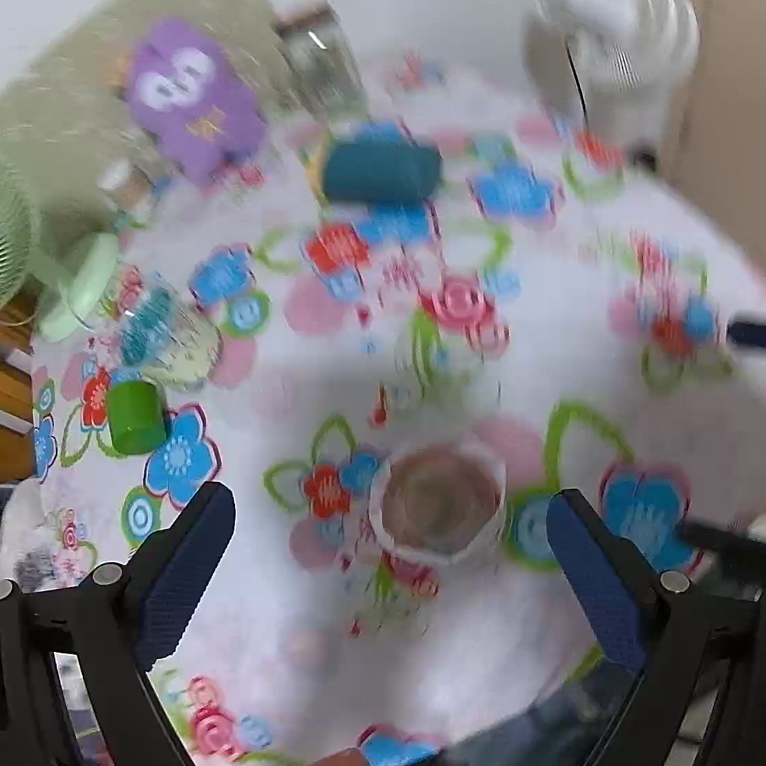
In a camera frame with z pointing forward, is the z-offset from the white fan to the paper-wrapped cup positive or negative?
Negative.
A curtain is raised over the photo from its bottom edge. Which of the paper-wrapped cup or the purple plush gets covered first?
The paper-wrapped cup.
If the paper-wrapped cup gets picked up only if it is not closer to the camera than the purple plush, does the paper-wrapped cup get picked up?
No.
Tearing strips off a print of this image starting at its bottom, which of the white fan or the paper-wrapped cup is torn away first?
The paper-wrapped cup.
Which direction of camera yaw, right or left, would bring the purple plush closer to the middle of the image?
Left.
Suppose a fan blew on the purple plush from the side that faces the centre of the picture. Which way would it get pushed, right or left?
Left.
